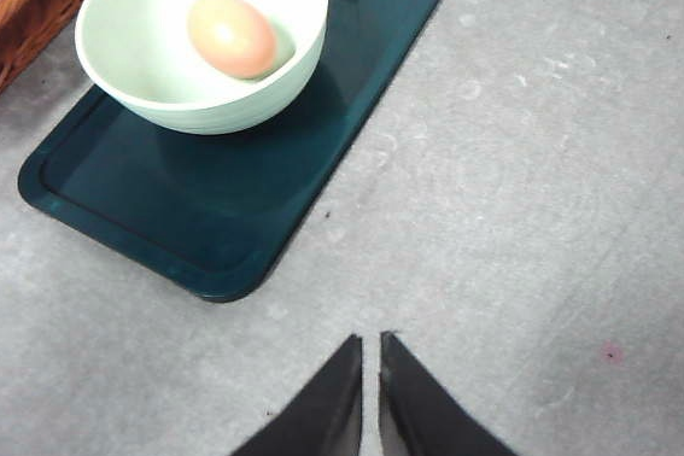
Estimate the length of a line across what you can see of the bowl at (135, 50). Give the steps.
Real span ≈ 12.6 cm
Edge pixels: (75, 33), (323, 33)
Span in the image = 323 - 75 = 248 px
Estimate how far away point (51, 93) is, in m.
0.350
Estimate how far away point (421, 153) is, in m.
0.314
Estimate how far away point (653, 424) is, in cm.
24.6
